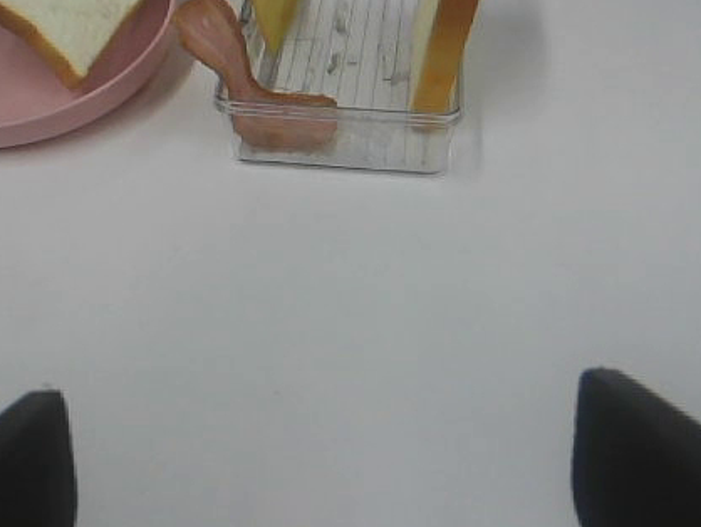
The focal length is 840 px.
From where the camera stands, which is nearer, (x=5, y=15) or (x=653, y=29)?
(x=5, y=15)

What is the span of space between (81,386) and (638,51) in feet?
1.268

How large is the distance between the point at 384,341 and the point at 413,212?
0.083m

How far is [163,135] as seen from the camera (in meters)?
0.491

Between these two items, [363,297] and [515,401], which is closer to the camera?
[515,401]

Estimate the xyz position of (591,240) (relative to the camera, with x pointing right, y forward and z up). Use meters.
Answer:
(0.124, 0.442, 0.012)

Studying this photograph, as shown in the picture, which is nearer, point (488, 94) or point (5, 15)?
point (5, 15)

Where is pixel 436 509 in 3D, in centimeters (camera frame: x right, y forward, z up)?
(3.5, 35.7, -10.1)

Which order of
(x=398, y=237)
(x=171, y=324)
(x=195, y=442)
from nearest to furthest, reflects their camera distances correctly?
(x=195, y=442), (x=171, y=324), (x=398, y=237)

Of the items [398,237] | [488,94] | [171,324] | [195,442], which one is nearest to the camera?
[195,442]

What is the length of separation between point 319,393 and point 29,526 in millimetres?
281

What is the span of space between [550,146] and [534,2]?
135 millimetres

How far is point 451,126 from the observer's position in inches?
17.19

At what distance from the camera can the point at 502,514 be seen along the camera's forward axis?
0.356 metres

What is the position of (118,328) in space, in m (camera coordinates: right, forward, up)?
(-0.114, 0.410, -0.032)

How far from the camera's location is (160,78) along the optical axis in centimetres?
52.1

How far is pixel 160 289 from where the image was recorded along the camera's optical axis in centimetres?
42.4

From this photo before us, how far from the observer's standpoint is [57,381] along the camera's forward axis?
0.392m

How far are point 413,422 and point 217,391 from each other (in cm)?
9.1

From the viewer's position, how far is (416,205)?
457mm

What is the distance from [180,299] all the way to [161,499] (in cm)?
10.2

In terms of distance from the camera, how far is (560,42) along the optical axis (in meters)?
0.538

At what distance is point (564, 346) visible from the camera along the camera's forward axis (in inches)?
15.89
